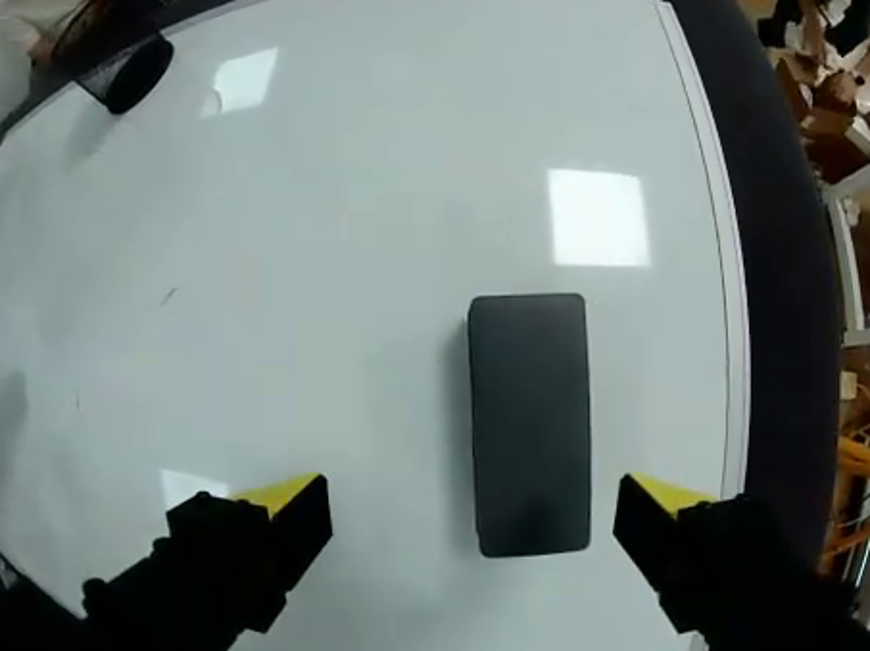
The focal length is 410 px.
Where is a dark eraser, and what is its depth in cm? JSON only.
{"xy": [531, 423], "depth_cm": 15.3}
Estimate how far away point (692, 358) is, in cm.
19.4
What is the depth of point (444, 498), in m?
0.190
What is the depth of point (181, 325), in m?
0.199
